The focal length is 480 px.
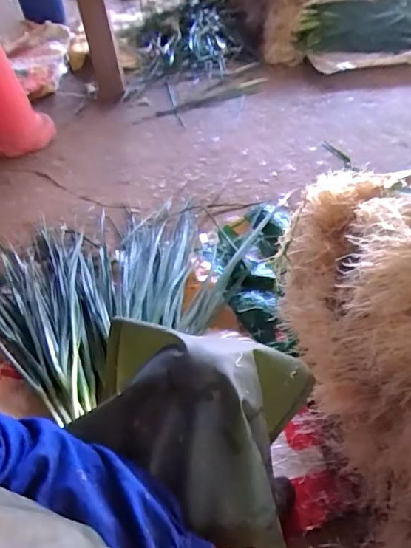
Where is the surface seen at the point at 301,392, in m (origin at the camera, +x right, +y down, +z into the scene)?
(0.105, 0.130, 0.511)

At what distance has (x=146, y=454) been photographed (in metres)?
0.388

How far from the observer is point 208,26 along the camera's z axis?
8.716ft

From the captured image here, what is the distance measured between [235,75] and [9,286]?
1.590 m

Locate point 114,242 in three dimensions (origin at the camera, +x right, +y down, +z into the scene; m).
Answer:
(-0.256, -0.086, 1.345)

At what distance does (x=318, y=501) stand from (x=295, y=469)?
6.2 centimetres

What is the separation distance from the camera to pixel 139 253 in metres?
1.272

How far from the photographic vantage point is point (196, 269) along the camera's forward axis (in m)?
1.194

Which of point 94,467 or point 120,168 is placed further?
point 120,168

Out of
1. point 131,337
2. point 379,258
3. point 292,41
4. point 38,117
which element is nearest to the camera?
point 131,337

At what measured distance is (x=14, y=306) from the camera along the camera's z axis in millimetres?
1130

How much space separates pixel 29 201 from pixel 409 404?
131.9cm

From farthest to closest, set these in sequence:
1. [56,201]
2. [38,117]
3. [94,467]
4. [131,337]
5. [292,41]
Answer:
[292,41], [38,117], [56,201], [131,337], [94,467]

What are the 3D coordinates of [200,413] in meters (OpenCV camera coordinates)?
(-0.004, 0.115, 0.382)

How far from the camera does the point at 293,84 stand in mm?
2092

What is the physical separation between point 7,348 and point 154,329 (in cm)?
67.9

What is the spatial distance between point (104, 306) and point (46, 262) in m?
0.263

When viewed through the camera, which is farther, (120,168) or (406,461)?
(120,168)

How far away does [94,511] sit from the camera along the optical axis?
32.1cm

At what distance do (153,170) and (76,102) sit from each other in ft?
2.519

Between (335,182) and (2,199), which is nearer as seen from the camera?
(335,182)

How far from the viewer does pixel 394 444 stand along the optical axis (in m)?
0.627

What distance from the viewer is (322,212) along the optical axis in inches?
28.91
